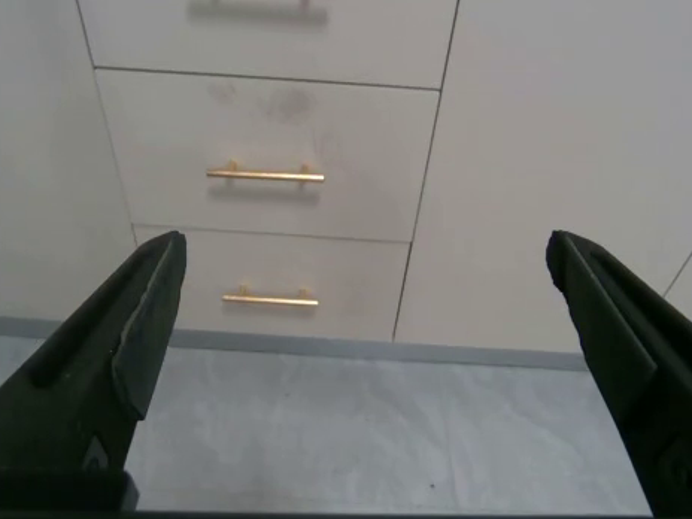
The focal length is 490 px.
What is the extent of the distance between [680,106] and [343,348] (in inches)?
25.92

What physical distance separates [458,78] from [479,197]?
0.183 meters

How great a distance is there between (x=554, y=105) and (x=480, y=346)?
0.487 m

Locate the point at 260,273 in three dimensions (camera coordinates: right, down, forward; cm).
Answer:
(-14.3, 2.3, 80.3)

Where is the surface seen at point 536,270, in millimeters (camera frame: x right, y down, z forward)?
(310, 18, 803)

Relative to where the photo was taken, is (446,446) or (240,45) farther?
(446,446)

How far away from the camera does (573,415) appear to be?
91.6 centimetres

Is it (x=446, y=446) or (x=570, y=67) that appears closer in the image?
(x=570, y=67)

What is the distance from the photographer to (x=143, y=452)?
0.815 meters

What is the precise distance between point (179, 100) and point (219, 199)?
0.151m

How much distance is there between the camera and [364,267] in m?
0.794

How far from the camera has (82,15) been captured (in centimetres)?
52.9

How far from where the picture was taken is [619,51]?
0.578 m

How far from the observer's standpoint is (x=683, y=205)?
722 millimetres

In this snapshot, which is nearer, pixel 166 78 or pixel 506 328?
pixel 166 78

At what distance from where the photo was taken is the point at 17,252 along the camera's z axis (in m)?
0.780

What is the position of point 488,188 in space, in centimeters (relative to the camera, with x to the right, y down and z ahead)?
(20.3, -10.2, 70.0)

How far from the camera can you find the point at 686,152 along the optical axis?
0.669 metres

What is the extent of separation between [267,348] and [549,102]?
661mm

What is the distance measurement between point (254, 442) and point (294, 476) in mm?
92

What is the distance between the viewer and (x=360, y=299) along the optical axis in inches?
33.25
